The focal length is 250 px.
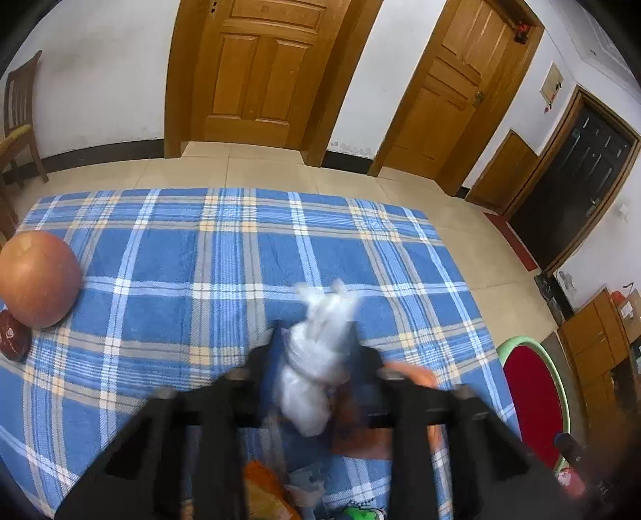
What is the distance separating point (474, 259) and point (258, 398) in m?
1.685

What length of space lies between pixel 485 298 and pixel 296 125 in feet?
5.201

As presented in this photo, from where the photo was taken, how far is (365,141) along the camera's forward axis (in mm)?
1413

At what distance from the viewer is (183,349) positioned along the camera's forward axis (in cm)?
13.0

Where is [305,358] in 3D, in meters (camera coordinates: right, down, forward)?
(-0.006, 0.044, 0.109)

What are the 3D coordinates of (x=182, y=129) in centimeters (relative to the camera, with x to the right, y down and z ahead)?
(-82.0, -82.5, 116.9)

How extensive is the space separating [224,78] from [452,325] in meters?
1.587

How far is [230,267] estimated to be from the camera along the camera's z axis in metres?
0.179

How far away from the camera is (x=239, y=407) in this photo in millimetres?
62

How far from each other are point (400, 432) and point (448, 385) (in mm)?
151

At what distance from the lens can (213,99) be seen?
1.146 m

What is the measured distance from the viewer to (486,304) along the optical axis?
1139 millimetres

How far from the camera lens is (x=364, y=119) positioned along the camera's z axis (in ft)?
4.198

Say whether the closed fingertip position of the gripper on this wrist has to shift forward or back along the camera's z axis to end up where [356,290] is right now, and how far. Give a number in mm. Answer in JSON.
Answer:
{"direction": "forward", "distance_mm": 66}

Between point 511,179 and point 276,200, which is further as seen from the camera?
point 511,179

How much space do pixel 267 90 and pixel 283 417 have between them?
5.218 feet

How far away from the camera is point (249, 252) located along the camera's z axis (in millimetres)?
192

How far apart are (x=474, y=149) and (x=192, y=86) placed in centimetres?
214.8

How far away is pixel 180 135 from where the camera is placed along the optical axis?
1177 millimetres

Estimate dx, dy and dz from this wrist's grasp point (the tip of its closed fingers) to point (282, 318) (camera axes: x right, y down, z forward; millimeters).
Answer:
(-24, 2, 34)

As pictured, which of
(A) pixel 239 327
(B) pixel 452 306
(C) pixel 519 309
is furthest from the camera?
(C) pixel 519 309

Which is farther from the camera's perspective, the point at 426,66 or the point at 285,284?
the point at 426,66

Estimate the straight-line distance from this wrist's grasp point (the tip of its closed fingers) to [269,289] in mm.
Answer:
60

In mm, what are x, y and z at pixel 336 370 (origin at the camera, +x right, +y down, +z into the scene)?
(9, 50, 108)

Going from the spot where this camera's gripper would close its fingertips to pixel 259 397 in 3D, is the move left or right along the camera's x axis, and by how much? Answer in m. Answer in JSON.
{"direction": "left", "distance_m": 0.018}

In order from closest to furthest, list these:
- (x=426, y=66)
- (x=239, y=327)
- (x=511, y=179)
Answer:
(x=239, y=327)
(x=426, y=66)
(x=511, y=179)
